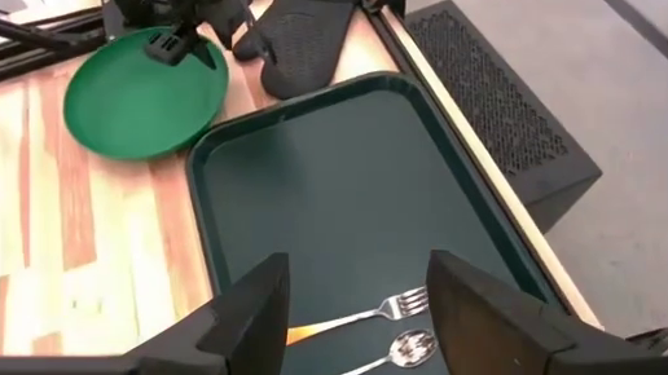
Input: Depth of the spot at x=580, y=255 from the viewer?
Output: approx. 156.7 centimeters
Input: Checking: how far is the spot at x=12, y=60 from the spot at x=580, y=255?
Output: approx. 177.2 centimeters
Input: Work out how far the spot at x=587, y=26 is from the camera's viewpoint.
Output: approx. 216.4 centimeters
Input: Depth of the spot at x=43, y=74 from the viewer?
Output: approx. 70.1 centimeters
